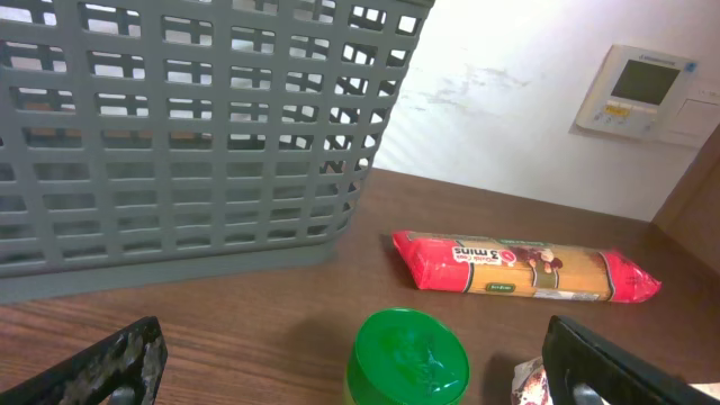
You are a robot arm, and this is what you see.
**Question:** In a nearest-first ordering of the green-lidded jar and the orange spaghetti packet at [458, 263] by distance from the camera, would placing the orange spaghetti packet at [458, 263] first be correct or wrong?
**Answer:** Wrong.

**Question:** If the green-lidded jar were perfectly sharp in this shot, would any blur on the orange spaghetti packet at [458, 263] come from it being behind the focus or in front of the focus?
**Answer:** Behind the focus.

